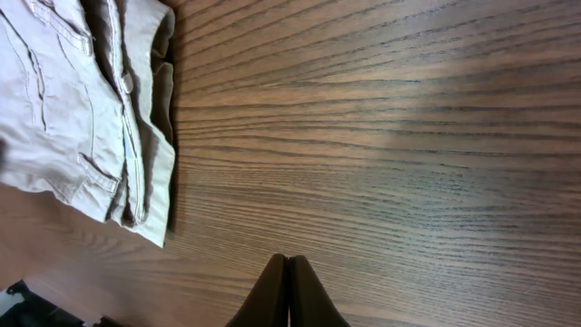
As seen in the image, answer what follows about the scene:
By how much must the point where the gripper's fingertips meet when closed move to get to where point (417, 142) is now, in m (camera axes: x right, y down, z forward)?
(0.068, -0.045, 0.059)

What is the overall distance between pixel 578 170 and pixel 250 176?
0.591 ft

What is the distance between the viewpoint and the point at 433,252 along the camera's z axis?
0.172m

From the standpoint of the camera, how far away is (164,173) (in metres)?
0.258

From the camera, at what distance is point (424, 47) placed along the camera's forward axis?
0.447ft

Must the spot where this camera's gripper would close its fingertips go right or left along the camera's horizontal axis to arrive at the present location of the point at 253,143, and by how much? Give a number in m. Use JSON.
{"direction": "left", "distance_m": 0.024}

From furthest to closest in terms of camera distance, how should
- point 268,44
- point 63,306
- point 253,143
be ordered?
1. point 63,306
2. point 253,143
3. point 268,44

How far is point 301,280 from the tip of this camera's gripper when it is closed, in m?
0.023

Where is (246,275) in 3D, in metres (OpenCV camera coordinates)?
(-0.038, 0.104, 0.270)

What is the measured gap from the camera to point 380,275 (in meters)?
0.198

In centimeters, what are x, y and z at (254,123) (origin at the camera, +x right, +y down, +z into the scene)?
(-2.2, -2.6, 20.0)

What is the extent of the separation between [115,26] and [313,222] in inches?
7.61

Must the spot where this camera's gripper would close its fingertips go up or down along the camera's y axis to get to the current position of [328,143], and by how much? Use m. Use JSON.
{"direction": "up", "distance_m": 0.046}

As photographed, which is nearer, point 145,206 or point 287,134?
point 287,134

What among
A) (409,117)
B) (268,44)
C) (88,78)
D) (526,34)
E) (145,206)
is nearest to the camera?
(526,34)

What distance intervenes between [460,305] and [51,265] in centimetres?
70.0

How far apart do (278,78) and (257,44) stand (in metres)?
0.023

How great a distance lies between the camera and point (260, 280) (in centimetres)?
7.3

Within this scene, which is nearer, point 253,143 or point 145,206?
point 253,143

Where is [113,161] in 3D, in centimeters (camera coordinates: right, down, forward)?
(-16.2, -0.1, 27.1)

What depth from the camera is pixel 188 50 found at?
20.3cm

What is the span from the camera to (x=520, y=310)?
0.161 m

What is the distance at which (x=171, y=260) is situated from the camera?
0.329 metres

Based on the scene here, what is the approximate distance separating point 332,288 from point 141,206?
0.192 meters

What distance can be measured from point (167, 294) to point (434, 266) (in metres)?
0.323

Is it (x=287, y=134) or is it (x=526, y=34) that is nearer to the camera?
(x=526, y=34)

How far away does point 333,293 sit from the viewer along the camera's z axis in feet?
0.740
